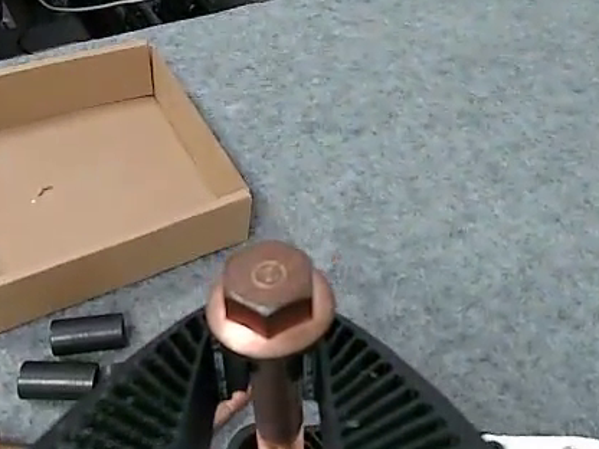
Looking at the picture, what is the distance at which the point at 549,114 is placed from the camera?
1.602 feet

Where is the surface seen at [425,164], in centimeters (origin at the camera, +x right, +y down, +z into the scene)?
(8.6, -4.1, 44.9)

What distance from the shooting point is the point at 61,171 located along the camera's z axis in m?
0.429

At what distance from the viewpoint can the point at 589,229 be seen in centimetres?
41.5

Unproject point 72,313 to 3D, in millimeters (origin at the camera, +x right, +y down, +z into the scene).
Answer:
(-125, 49, 360)

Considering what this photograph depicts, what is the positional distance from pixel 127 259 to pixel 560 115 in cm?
33.2

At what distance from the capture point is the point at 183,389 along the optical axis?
10.3 cm

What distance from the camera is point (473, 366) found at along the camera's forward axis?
0.350 metres

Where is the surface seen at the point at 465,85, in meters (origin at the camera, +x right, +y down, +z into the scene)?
(0.129, -0.108, 0.508)

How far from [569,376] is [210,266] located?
0.204 m

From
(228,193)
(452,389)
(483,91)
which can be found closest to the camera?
(452,389)

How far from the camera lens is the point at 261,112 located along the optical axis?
0.479 meters

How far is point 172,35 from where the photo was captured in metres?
0.538

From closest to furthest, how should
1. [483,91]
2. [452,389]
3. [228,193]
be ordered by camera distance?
[452,389], [228,193], [483,91]

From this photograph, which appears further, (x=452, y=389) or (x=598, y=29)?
(x=598, y=29)

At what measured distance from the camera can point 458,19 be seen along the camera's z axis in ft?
1.860

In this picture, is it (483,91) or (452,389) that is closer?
(452,389)

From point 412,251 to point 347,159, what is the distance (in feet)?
0.287

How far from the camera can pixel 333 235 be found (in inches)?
15.97

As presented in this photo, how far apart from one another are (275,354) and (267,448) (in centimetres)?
4.3

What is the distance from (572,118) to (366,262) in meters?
0.212

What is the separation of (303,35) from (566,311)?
0.306 meters

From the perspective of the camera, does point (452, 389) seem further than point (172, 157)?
No
